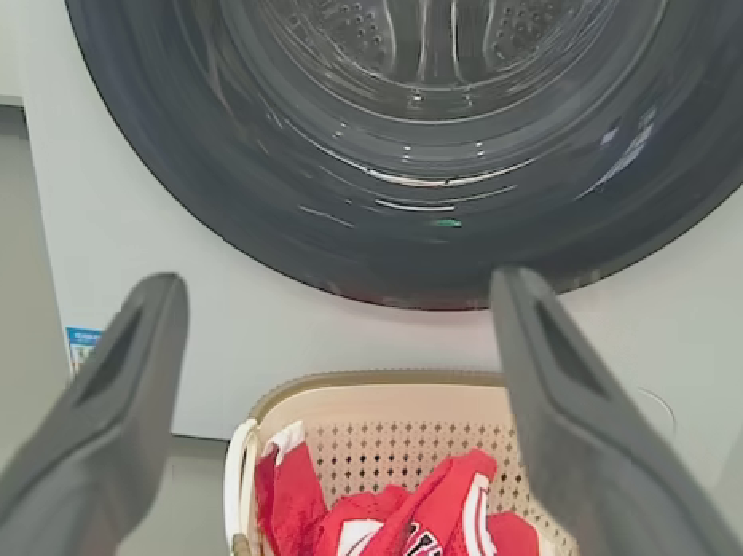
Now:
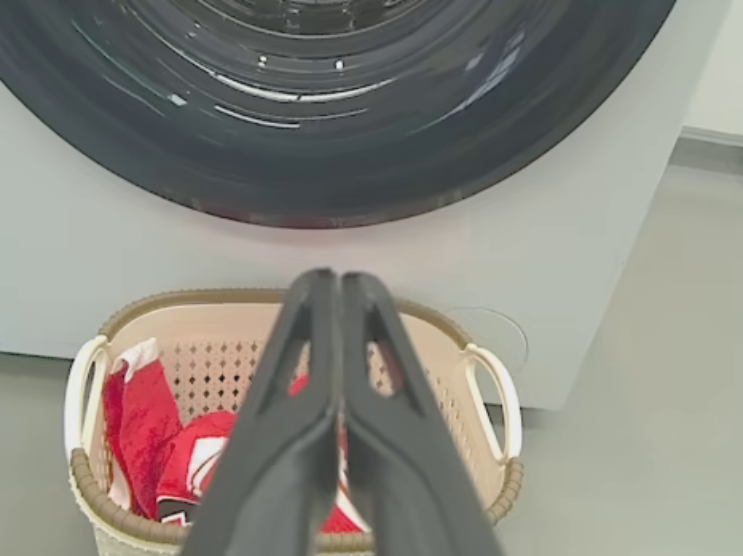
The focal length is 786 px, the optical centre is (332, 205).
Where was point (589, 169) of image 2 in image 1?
[734, 239]
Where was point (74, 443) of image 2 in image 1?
[234, 528]
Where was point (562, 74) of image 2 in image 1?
[703, 147]
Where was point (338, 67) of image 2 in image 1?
[475, 152]
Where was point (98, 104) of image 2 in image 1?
[243, 196]
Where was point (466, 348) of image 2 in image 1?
hidden
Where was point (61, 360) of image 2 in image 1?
[207, 440]
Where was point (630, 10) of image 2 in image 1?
out of view
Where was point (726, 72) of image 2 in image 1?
out of view
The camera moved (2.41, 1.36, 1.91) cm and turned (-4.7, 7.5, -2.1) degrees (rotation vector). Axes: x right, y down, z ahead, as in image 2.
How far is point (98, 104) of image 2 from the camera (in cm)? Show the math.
Match in image 1: (243, 196)
Lens distortion: small
With the camera's turn undone = (243, 196) rotated by (4.7, -7.5, 2.1) degrees = (138, 125)
Shift in x = 138 - 98 = 40 px
Pixels from centre = 138 - 332 = -194 px
Depth = (focal length * move right - pixels from centre * move ahead) / shift = (786 * 2.41 - (-194) * 1.91) / 40 = (1894.26 - (-370.54)) / 40 = 2264.8 / 40 = 56.6 cm
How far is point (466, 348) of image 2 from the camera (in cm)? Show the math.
Match in image 1: hidden, so can't triangulate
Depth: about 58.9 cm
